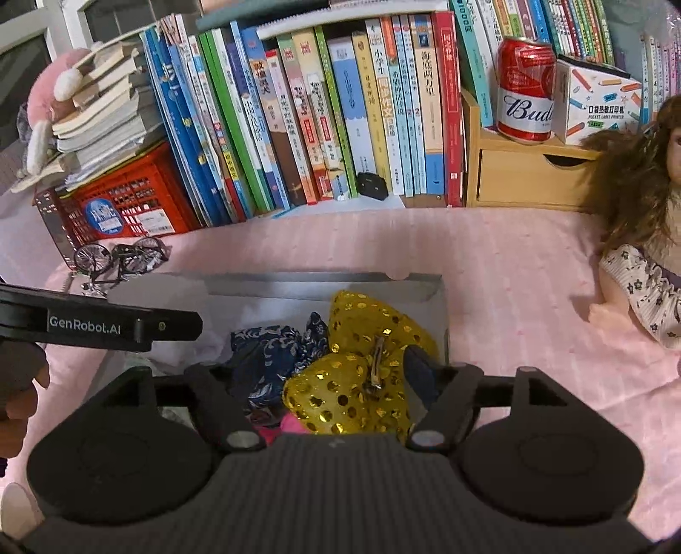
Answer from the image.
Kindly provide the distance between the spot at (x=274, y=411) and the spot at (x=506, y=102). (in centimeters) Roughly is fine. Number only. 35
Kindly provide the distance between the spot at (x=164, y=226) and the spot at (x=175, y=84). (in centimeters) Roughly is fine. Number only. 21
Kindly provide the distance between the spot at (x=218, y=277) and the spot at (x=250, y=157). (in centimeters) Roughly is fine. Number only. 17
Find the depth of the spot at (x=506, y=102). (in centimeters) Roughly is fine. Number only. 26
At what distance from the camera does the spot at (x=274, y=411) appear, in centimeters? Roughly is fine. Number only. 20
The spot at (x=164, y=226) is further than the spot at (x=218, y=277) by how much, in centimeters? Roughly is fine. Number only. 12
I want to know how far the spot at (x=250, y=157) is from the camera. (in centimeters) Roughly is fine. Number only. 38
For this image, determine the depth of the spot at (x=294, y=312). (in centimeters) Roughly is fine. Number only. 28
